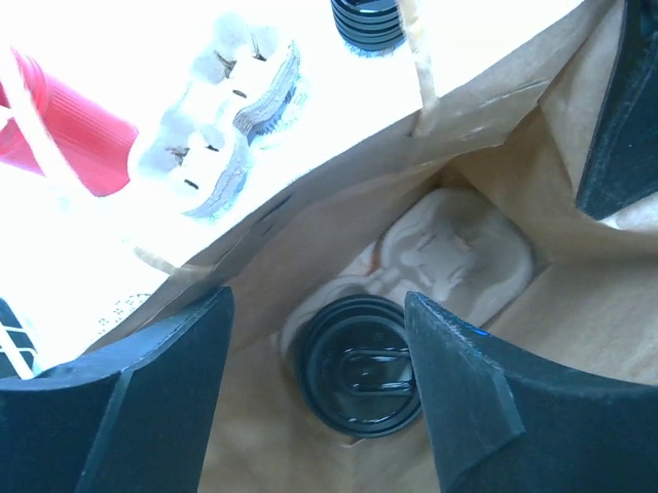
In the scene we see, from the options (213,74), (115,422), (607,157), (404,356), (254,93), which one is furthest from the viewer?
(213,74)

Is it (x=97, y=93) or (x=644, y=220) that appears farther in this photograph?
(x=97, y=93)

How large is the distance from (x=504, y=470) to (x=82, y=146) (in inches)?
18.06

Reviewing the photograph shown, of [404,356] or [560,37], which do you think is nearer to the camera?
[560,37]

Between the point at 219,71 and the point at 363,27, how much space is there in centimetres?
15.5

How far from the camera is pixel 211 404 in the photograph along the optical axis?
121mm

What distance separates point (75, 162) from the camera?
16.28 inches

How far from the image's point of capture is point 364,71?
0.432 metres

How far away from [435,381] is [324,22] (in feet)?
1.480

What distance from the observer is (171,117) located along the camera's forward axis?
0.402m

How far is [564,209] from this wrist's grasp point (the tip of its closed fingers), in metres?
0.120

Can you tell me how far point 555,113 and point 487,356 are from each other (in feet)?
0.357

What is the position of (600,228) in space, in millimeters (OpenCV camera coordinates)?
(117, -9, 166)

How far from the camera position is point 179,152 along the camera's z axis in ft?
1.396

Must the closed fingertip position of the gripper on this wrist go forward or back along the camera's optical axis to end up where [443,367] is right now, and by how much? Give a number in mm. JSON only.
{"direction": "back", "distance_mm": 48}

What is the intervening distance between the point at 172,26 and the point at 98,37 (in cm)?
11.1

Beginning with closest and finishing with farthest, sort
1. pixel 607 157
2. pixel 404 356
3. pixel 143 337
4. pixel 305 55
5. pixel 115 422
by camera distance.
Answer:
pixel 115 422 → pixel 143 337 → pixel 607 157 → pixel 404 356 → pixel 305 55

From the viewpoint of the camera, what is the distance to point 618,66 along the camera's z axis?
114 millimetres

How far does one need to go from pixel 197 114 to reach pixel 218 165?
6.0 centimetres

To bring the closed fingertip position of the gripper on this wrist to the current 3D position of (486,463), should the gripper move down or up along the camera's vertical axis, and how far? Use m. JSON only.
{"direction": "down", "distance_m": 0.023}

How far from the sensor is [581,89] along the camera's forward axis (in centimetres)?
13.2

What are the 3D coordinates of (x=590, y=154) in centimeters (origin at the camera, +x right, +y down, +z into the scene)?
(9.6, -3.4, 14.2)

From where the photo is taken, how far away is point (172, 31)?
0.499 meters

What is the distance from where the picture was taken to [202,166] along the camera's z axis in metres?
0.425

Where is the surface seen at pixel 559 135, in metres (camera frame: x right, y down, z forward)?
(0.090, -0.043, 0.150)

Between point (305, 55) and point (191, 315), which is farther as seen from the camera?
point (305, 55)

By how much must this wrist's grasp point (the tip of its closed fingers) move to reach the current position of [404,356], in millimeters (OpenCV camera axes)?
(55, 50, 107)
